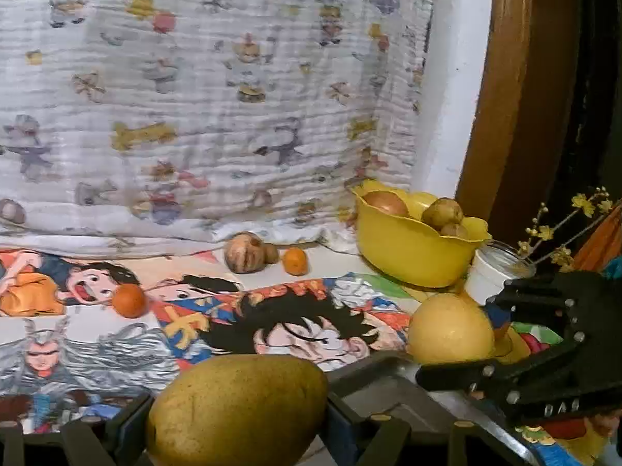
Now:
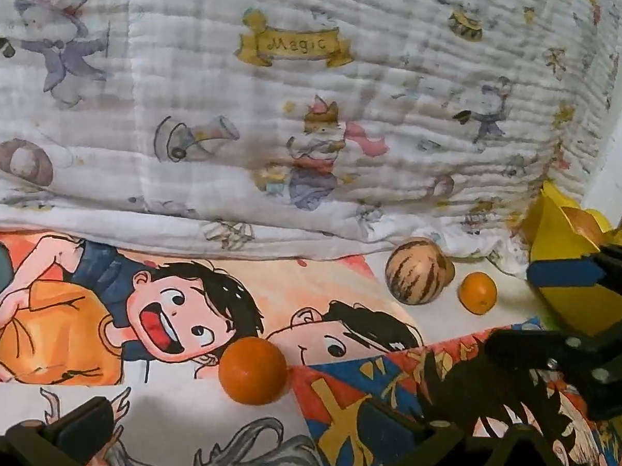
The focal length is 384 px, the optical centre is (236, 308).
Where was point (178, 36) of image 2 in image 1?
[82, 141]
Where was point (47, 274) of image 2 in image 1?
[24, 269]
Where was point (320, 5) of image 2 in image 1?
[153, 110]
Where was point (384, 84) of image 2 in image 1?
[199, 145]
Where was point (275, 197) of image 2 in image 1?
[145, 220]
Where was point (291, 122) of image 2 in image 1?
[145, 177]
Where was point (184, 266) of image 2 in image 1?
[98, 263]
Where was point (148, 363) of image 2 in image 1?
[78, 306]
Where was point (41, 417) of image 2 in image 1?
[24, 328]
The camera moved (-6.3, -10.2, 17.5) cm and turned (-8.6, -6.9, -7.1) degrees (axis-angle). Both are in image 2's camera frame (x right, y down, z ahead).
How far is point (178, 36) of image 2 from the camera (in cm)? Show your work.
Match in image 1: (82, 141)
Lens distortion: too large to triangulate
Depth by eye ≈ 15.5 cm
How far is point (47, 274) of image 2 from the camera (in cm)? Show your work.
Match in image 1: (24, 269)
Lens distortion: too large to triangulate
Depth by eye ≈ 20.4 cm
